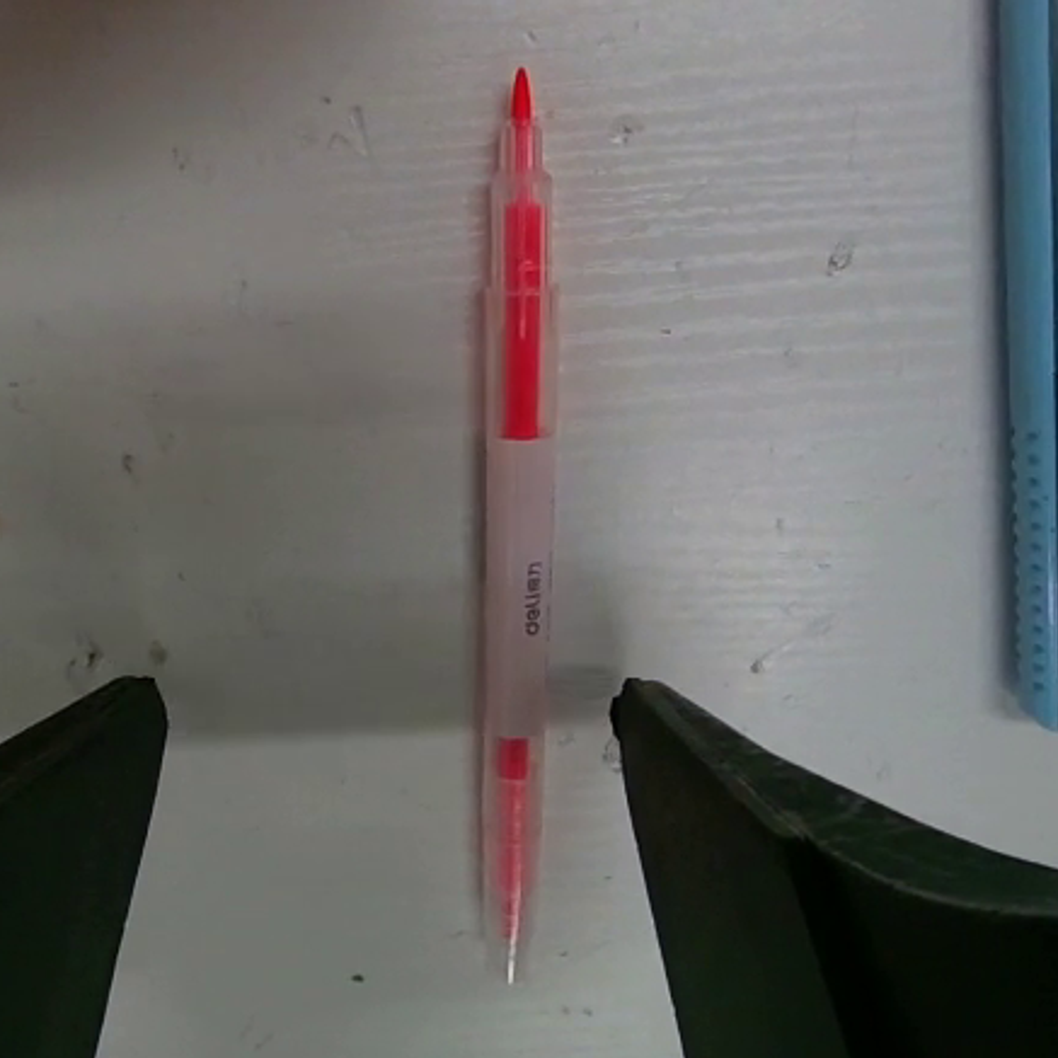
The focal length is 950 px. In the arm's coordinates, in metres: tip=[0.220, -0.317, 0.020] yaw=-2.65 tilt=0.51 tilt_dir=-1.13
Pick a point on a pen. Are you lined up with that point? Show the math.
Pen: pixel (524, 301)
Spot straight below the gripper: (388, 680)
Offset right in the image ≈ 0.019 m
Offset up in the image ≈ 0.060 m
Image right, in the arm's axes = (cos(yaw), sin(yaw)) = (cos(-2.65), sin(-2.65)) = (-0.882, -0.472)
Image up, in the arm's axes = (-sin(yaw), cos(yaw)) = (0.472, -0.882)
Move = offset right * image right + offset up * image up = 0.019 * (-0.882, -0.472) + 0.060 * (0.472, -0.882) = (0.012, -0.062) m
New position = tip + move = (0.220, -0.317) + (0.012, -0.062) = (0.232, -0.379) m
Length of the move = sqrt(0.012^2 + (-0.062)^2) = 0.063 m
Lined up (within 0.02 m)? 0.063 >= 0.02, so no
